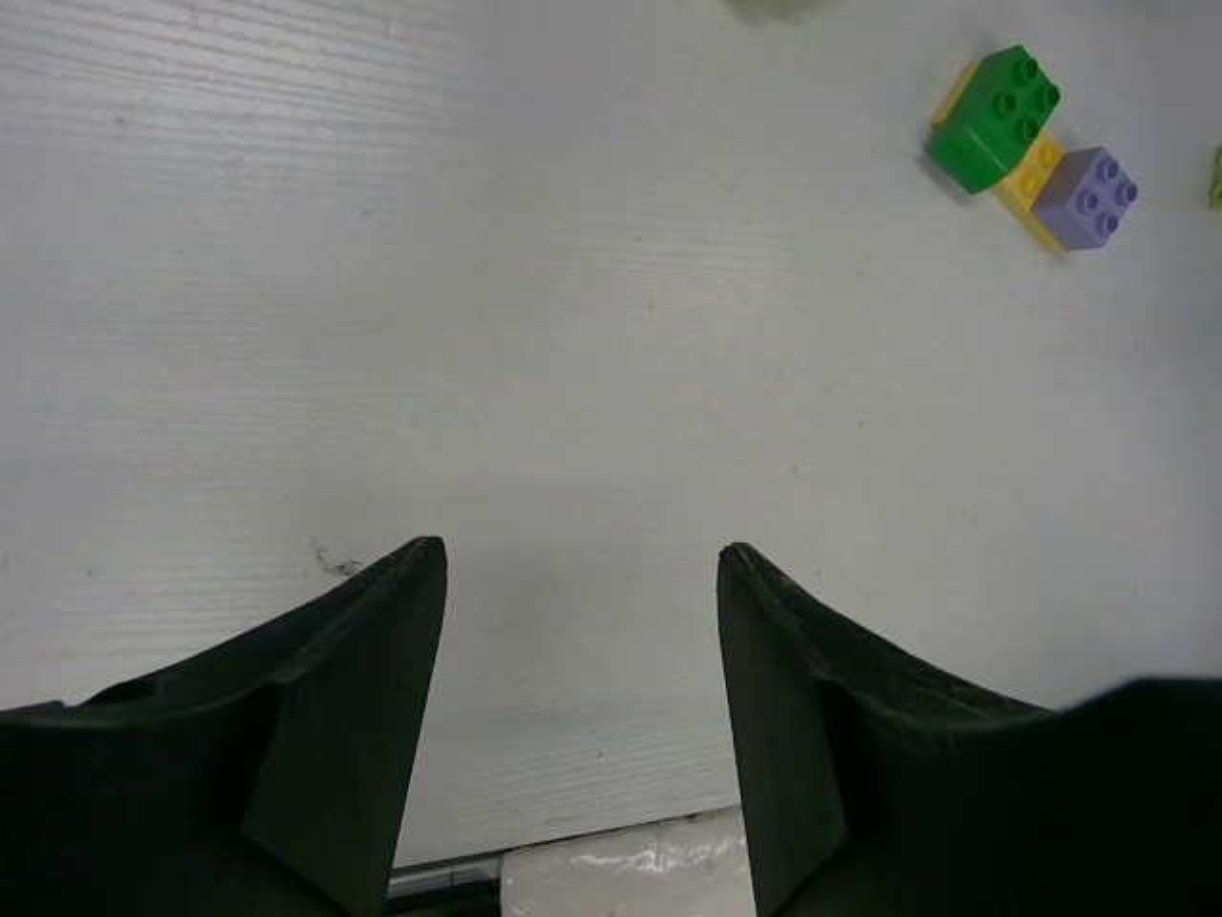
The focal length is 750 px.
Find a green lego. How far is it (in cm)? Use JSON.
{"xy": [995, 123], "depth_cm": 30.3}
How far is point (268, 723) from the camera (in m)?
0.073
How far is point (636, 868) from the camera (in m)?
0.358
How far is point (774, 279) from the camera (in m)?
0.315
